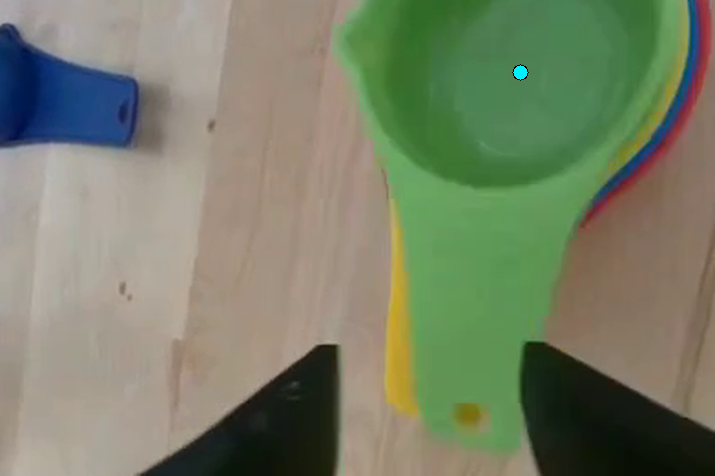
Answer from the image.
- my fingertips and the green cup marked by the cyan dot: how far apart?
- 8.4 centimetres
